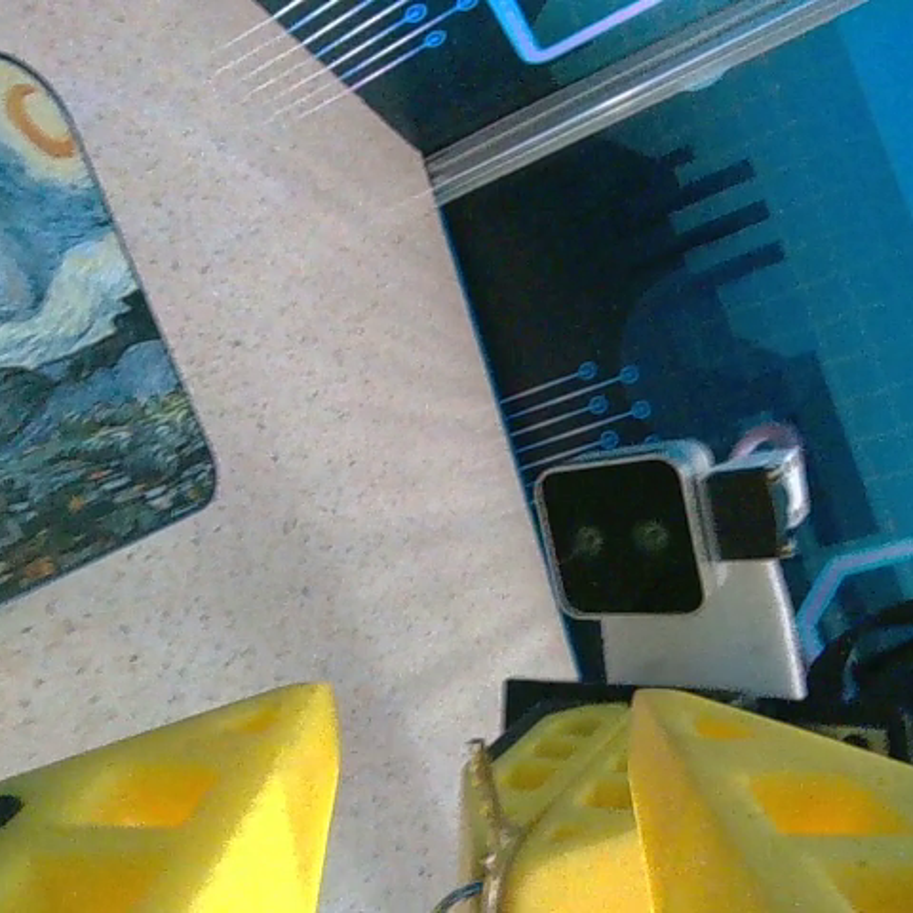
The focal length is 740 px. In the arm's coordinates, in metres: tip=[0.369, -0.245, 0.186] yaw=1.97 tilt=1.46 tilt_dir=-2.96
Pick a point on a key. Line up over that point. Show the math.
Key: pixel (484, 830)
Where the gripper would land: left of the picture
Gap right in the picture ≈ 0.042 m
Gap up in the picture ≈ 0.007 m
Picture right, in the arm's axes = (cos(yaw), sin(yaw)) = (cos(1.97), sin(1.97)) = (-0.389, 0.921)
Picture up, in the arm's axes = (-sin(yaw), cos(yaw)) = (-0.921, -0.389)
Move = gap right × picture right + gap up × picture up = 0.042 × (-0.389, 0.921) + 0.007 × (-0.921, -0.389) = (-0.023, 0.036) m
Goal = tip + move = (0.369, -0.245) + (-0.023, 0.036) = (0.346, -0.209) m
Length of the move = √((-0.023)² + 0.036²) = 0.043 m
Lined up already (within 0.02 m)? 0.043 ≥ 0.02, so no
